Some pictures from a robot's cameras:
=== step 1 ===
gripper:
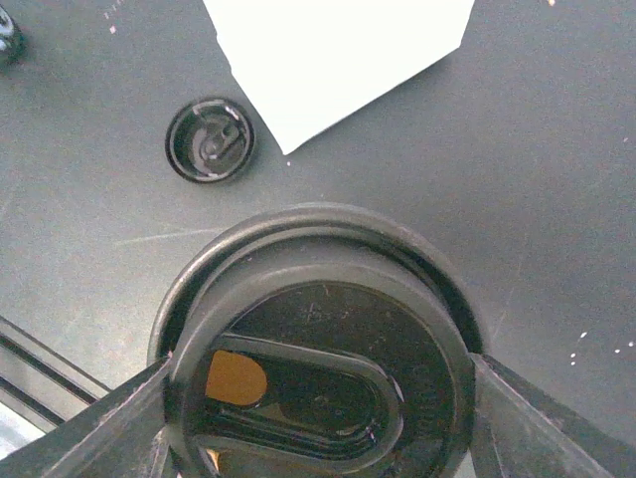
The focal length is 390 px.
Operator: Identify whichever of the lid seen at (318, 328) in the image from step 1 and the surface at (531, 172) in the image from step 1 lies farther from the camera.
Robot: the surface at (531, 172) in the image from step 1
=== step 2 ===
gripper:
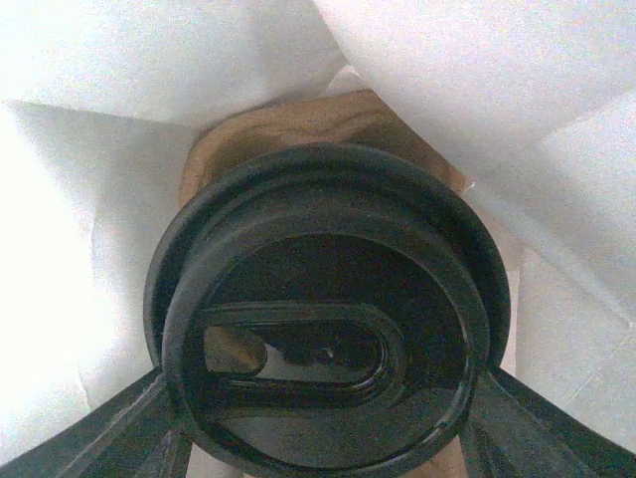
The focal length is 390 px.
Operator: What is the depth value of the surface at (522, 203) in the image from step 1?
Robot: 37.1 centimeters
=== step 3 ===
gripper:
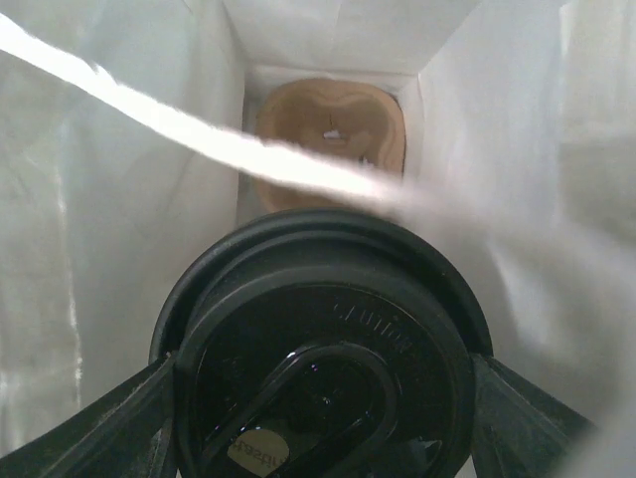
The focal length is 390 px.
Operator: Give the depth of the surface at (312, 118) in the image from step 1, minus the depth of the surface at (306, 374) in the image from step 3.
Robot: 30.3 centimeters
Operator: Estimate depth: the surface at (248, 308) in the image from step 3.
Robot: 8.2 centimeters
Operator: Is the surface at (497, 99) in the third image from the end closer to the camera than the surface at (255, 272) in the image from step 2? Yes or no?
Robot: no
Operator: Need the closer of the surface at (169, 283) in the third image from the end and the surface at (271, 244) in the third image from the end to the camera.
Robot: the surface at (271, 244) in the third image from the end
